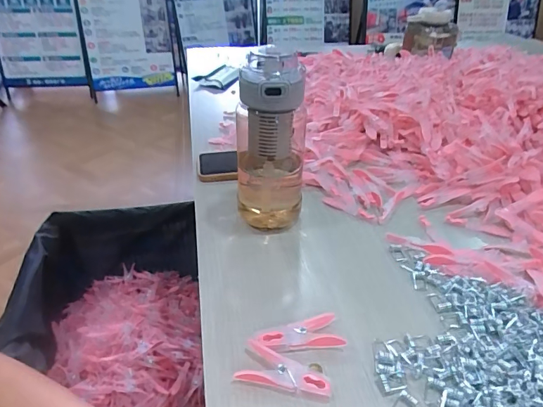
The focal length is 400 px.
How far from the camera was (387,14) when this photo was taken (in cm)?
203.1

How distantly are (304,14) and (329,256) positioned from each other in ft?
7.799

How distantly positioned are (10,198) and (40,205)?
19.3cm

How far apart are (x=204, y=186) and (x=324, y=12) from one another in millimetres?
2181

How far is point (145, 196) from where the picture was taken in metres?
1.881

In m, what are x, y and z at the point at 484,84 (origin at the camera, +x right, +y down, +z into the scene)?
(0.381, -0.212, 0.709)

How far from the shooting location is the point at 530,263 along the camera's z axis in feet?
1.464

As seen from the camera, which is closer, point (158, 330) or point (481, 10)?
point (158, 330)

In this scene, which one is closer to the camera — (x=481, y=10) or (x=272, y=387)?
(x=272, y=387)

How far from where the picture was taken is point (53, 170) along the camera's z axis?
6.982 feet

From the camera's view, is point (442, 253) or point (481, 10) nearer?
point (442, 253)

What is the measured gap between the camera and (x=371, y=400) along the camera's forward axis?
1.080 ft

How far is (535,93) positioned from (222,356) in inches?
24.47

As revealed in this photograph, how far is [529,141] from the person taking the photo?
0.596 m

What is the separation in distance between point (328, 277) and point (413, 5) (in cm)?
201.1

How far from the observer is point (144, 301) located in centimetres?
104.3

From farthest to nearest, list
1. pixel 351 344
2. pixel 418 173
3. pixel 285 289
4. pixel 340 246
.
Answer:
pixel 418 173, pixel 340 246, pixel 285 289, pixel 351 344

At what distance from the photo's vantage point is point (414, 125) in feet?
2.106

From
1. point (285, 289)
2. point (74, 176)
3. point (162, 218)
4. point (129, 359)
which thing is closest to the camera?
point (285, 289)

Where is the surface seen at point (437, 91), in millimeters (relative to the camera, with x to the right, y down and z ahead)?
(296, -201, 708)

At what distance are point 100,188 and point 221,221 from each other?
1589 mm

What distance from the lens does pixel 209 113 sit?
869 millimetres

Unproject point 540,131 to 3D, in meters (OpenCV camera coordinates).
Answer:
(0.401, -0.108, 0.594)
